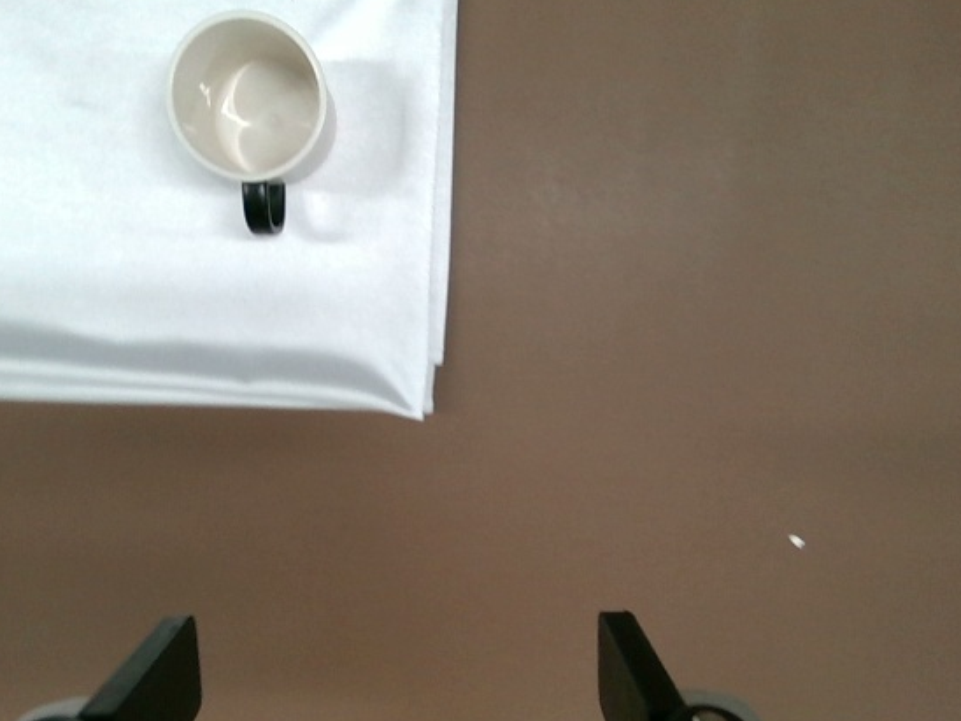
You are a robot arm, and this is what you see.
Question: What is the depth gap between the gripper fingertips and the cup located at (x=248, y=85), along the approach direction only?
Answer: 34.2 centimetres

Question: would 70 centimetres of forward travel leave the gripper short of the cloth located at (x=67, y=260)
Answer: no

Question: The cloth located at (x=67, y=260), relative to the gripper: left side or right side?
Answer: left

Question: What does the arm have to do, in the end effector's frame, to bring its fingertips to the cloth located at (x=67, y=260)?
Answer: left: 26.0 centimetres / up: 10.5 centimetres / forward: 34.3 centimetres

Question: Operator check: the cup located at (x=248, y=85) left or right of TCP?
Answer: left

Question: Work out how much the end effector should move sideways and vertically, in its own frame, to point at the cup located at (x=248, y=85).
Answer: left: 12.4 centimetres / up: 22.8 centimetres

